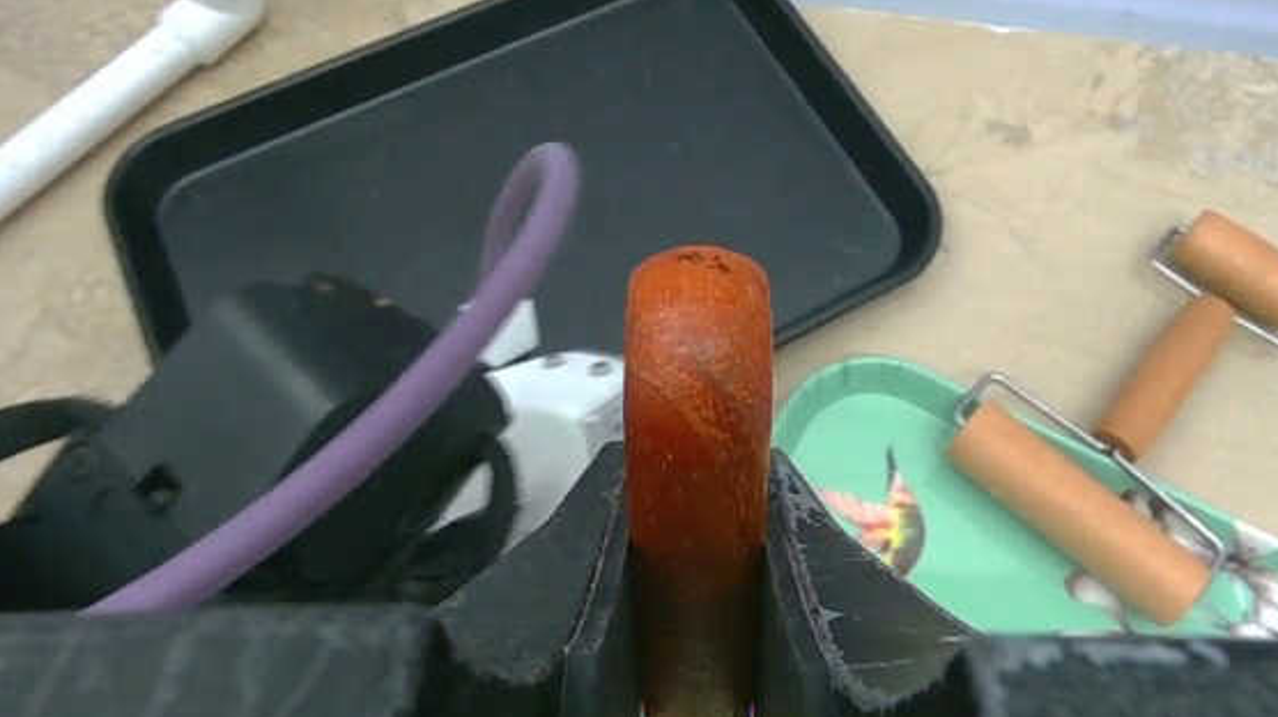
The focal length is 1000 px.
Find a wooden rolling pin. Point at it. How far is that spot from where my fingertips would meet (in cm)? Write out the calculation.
Where the fingertips would meet: at (701, 480), depth ~ 14.8 cm
Wooden rolling pin: at (1003, 456), depth ~ 39.7 cm
Forward = object depth - fingertip depth = 39.7 - 14.8 = 24.9 cm
Right of the fingertips ~ 11.7 cm
Down from the fingertips ~ 3.5 cm
Distance = sqrt(forward**2 + right**2 + down**2) = sqrt(24.9**2 + 11.7**2 + 3.5**2) = 27.7 cm
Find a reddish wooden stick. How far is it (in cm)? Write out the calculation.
Position in the image: (699, 290)
Opposite edges: (633, 543), (761, 543)
Span in the image = 761 - 633 = 128 px
True span ~ 1.3 cm
Depth = focal length * true span / span in the image = 1000 * 1.3 / 128 = 10.2 cm
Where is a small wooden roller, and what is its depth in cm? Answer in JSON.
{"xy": [1260, 288], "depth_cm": 44.4}
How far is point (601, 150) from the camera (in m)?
0.50
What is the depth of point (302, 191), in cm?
48.9
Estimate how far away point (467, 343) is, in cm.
16.9
